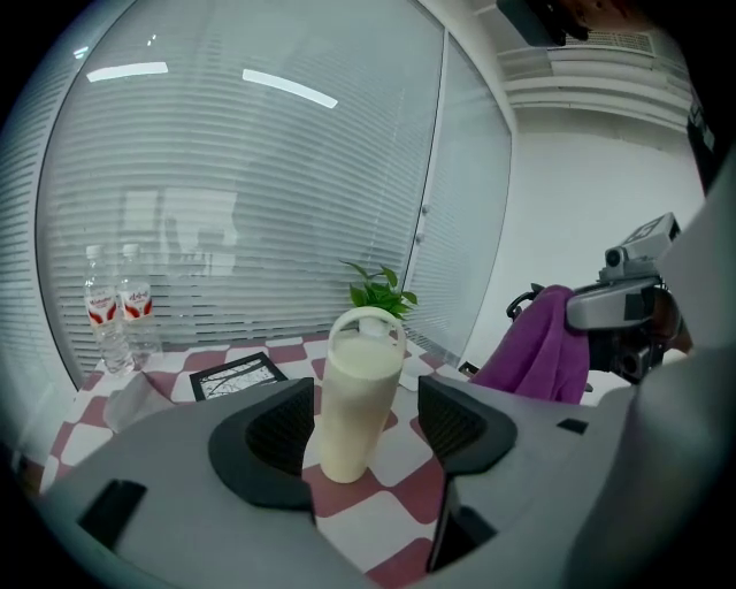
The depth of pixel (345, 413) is 105 mm.
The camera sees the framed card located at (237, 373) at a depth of 253 mm.
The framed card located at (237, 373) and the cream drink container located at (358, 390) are 291 mm apart.
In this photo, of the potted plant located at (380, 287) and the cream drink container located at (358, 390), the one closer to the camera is the cream drink container.
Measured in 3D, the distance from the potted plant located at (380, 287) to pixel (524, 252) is 1357 mm.
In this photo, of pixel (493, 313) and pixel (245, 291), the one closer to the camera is pixel (245, 291).
